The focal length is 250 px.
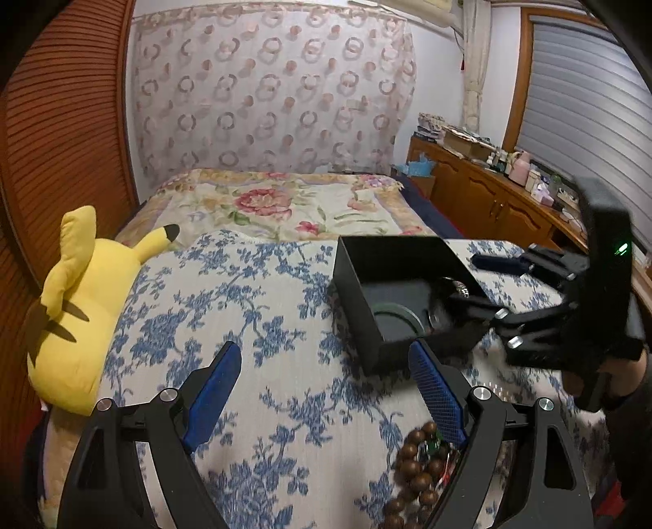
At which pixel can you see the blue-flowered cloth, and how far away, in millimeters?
(244,293), 258 millimeters

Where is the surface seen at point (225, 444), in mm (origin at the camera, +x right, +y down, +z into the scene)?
(-73, 123, 143)

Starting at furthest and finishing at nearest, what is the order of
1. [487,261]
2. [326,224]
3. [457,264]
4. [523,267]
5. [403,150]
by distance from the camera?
[403,150], [326,224], [457,264], [487,261], [523,267]

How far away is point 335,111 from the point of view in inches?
67.52

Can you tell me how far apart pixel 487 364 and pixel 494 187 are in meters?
1.532

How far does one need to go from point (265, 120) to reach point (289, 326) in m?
1.944

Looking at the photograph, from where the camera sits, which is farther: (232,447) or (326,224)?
(326,224)

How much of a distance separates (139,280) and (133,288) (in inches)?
0.57

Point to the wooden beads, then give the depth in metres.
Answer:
(411, 459), 0.134 metres

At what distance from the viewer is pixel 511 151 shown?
1.406m

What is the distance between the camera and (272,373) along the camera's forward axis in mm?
195

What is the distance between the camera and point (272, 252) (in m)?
0.312

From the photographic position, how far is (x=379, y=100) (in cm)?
168.3

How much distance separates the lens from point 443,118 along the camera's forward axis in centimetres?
187.5

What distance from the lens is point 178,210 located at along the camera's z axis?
874 millimetres

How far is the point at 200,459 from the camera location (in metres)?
0.129

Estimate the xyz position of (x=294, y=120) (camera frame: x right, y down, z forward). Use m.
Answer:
(-0.247, -1.239, 1.702)

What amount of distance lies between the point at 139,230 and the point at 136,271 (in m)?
0.407

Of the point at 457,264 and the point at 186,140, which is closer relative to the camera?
the point at 457,264
